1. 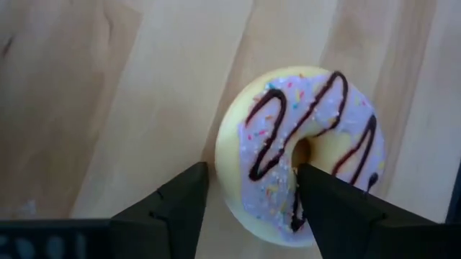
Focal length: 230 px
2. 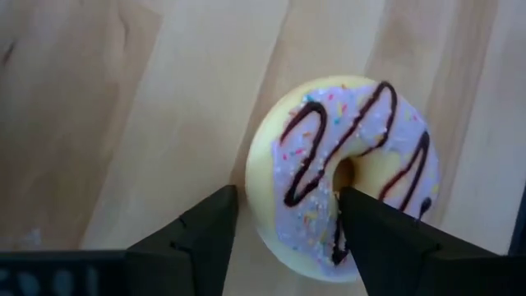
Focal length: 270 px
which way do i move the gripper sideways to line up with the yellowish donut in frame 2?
right
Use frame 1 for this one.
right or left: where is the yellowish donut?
right
